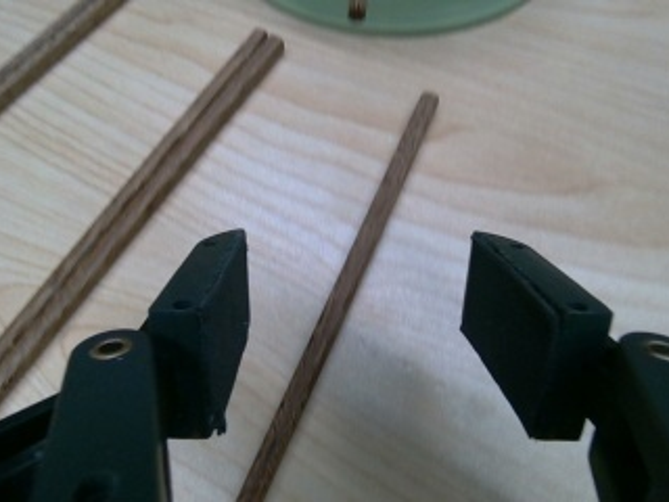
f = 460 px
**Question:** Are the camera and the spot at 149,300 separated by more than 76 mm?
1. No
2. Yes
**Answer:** 2.

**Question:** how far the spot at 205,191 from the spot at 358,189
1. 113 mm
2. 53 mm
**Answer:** 2.

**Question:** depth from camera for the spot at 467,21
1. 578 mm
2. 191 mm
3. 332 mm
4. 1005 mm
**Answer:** 2.

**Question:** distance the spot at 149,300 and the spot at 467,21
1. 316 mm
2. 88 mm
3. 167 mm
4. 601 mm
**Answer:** 3.

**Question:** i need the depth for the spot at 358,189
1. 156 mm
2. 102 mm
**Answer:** 1.

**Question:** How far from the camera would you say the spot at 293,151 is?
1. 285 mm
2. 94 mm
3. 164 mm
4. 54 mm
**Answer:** 3.

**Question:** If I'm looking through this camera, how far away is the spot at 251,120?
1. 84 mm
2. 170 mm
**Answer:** 2.

